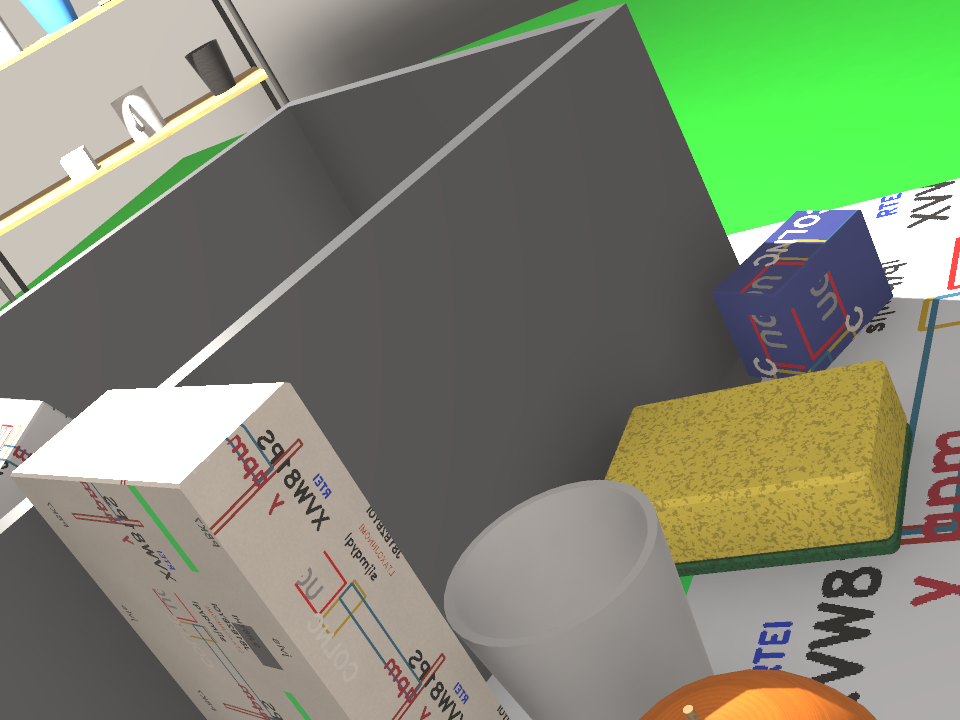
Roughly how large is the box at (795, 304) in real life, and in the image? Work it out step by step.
Physical size ~ 7.8 cm
Edge pixels: (741, 357), (869, 233)
Size in pixels = sqrt((869 - 741)**2 + (357 - 233)**2) = 178 px
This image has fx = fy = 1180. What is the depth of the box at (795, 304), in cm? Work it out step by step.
Distance = focal length * physical size / size in pixels = 1180 * 7.8 / 178 = 51.7 cm
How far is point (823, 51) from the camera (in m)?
3.132
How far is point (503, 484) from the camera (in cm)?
45.5
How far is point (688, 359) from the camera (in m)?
0.531
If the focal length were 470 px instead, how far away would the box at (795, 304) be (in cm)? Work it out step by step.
Distance = focal length * physical size / size in pixels = 470 * 7.8 / 178 = 20.6 cm
